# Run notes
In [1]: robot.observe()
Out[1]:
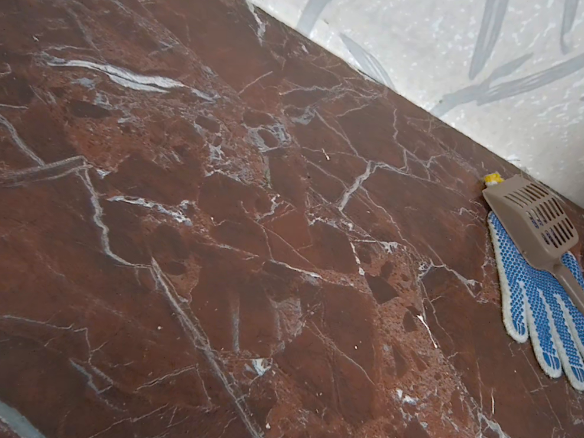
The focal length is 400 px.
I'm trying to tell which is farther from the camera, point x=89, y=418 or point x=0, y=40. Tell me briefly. That would be point x=0, y=40.
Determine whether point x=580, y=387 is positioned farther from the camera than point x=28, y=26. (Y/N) Y
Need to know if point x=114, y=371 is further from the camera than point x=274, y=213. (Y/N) N
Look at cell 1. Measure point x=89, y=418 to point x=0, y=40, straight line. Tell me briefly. I get 0.249 m.
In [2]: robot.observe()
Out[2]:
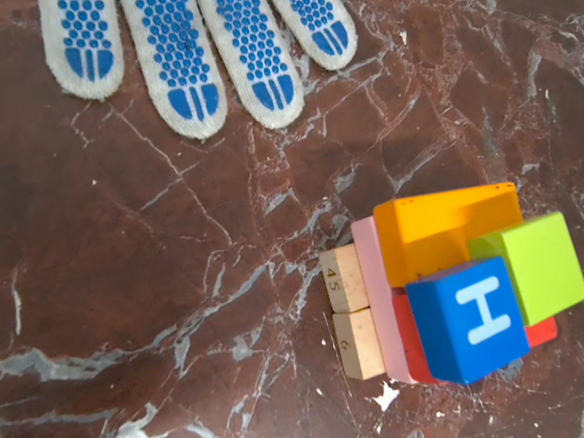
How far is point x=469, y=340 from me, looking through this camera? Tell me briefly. It's roughly 0.121 m from the lens.
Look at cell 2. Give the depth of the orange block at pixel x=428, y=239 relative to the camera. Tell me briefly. 0.142 m.
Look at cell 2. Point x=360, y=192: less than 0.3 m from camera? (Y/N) Y
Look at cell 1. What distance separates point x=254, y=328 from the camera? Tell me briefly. It's about 0.253 m away.
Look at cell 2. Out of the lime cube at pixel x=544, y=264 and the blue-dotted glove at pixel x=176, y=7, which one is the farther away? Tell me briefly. My answer is the blue-dotted glove.
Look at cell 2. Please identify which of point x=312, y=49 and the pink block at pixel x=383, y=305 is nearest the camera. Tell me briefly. The pink block at pixel x=383, y=305, I think.
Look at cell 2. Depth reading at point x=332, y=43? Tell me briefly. Approximately 0.190 m.
